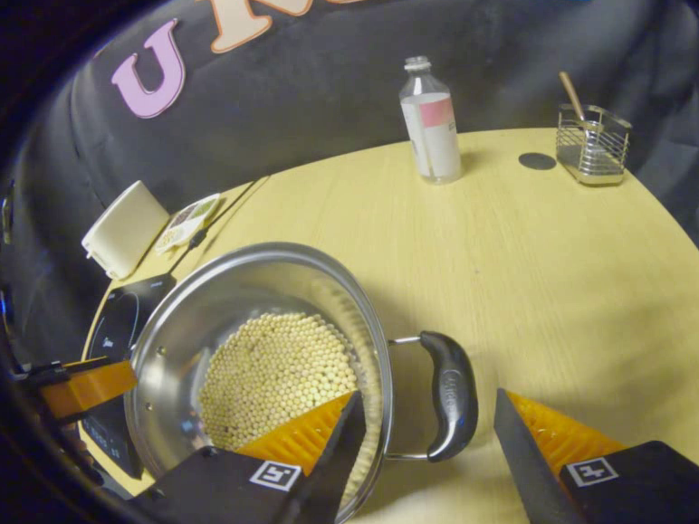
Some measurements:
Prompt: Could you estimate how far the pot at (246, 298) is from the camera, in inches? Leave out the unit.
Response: 11.1

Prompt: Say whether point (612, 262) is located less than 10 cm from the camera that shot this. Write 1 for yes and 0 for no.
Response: 0

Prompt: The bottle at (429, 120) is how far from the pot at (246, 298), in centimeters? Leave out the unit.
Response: 30.0

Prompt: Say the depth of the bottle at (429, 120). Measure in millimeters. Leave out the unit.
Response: 301

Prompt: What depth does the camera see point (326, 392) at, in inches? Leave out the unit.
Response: 8.5

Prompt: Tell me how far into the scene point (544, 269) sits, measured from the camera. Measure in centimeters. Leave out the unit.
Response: 22.1

